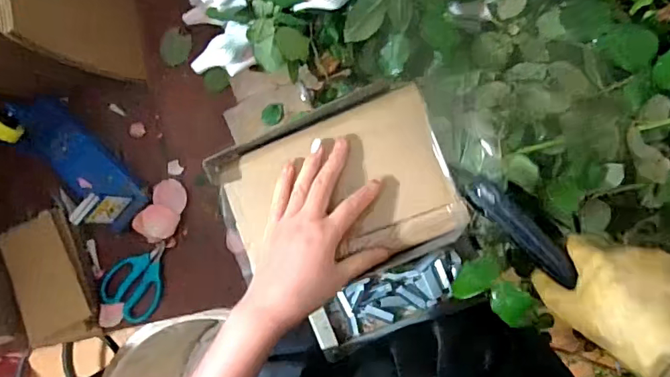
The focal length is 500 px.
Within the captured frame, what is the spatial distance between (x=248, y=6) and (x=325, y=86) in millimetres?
132

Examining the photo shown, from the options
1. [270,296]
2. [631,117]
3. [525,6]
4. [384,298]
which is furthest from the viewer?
[384,298]

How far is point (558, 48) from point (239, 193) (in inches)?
14.36

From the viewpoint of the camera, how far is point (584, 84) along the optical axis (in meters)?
0.473

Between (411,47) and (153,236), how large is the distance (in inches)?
15.80

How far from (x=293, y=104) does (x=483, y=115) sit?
0.781 feet

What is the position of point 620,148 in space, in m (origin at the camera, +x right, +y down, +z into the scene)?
(0.269, -0.038, 0.472)

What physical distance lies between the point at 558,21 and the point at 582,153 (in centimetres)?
16.0

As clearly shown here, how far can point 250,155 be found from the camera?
19.59 inches

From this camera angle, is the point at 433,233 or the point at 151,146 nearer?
the point at 433,233

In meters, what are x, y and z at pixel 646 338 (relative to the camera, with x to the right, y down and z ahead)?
(0.216, 0.104, 0.349)

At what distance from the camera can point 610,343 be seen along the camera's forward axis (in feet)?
1.232

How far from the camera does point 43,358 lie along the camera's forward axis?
4.929 ft

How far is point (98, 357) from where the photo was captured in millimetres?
1510

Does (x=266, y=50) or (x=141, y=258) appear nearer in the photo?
(x=266, y=50)

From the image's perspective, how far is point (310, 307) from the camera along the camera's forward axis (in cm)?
43.9

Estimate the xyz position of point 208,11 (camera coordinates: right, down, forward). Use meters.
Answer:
(-0.145, -0.203, 0.576)

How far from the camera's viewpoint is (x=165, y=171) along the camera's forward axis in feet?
2.157

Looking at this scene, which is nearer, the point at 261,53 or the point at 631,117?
the point at 631,117

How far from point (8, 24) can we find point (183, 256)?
329mm

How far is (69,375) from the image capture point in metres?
1.513

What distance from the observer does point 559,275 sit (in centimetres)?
42.2

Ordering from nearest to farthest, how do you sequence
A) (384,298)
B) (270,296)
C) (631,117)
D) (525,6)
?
(270,296)
(631,117)
(525,6)
(384,298)
